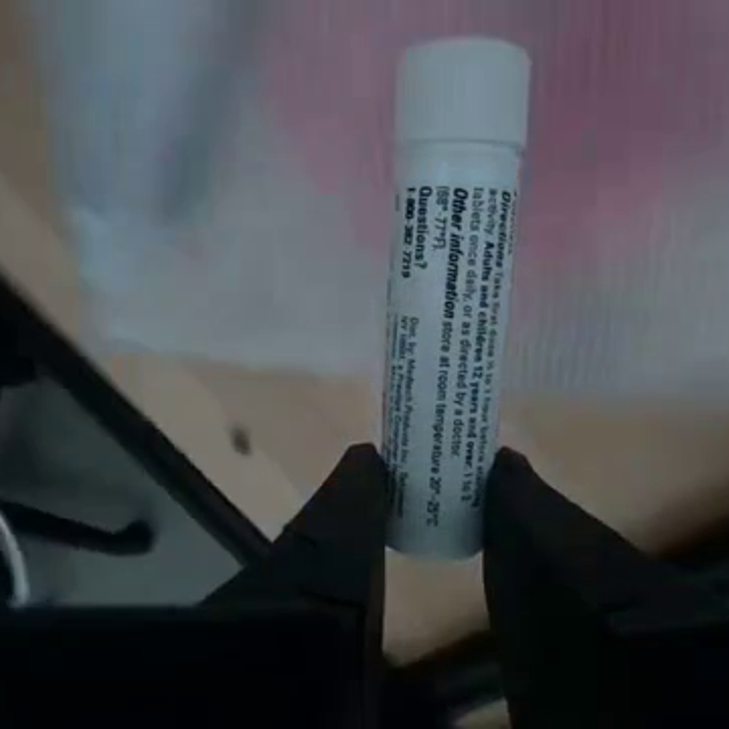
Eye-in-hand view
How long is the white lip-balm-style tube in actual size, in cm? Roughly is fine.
approximately 7 centimetres
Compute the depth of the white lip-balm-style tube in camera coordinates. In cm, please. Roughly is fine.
approximately 9 centimetres
